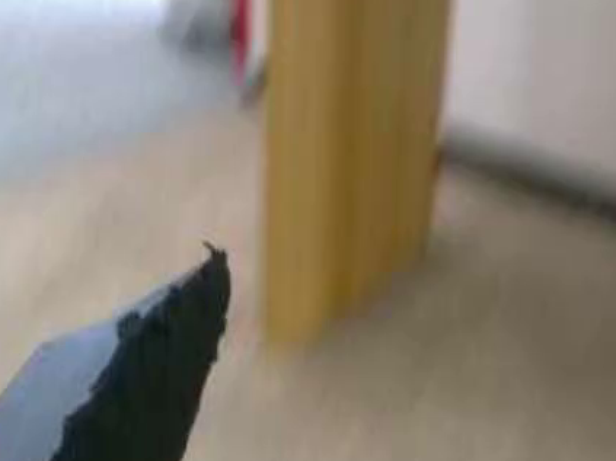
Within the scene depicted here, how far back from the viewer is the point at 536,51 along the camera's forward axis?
1.180m

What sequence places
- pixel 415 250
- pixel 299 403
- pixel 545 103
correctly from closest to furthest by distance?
pixel 299 403, pixel 415 250, pixel 545 103

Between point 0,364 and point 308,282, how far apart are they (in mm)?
294

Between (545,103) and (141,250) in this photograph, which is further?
(545,103)

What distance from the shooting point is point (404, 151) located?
911mm

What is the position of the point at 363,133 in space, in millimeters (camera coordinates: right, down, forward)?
(65, -84, 822)

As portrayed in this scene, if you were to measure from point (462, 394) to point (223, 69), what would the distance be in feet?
2.814

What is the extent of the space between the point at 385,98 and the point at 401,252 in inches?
5.70

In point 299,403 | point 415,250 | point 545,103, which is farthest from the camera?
point 545,103

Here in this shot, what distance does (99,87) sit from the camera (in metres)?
1.299

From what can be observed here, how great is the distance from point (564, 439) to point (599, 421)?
0.147 feet

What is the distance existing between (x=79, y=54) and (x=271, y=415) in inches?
36.44

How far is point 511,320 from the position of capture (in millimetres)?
767

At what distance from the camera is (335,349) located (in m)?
0.734

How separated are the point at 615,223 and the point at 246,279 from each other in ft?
1.677

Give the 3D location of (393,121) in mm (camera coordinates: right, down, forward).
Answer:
(106, -101, 874)

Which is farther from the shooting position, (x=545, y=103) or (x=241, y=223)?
(x=545, y=103)

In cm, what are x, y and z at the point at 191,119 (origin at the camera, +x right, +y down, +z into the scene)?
(-17.8, -13.1, 120.9)

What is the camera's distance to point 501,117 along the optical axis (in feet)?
4.084

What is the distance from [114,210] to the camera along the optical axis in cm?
96.9

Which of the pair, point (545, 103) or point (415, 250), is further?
point (545, 103)

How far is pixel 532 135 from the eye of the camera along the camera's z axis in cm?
121.2

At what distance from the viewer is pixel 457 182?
3.413 feet
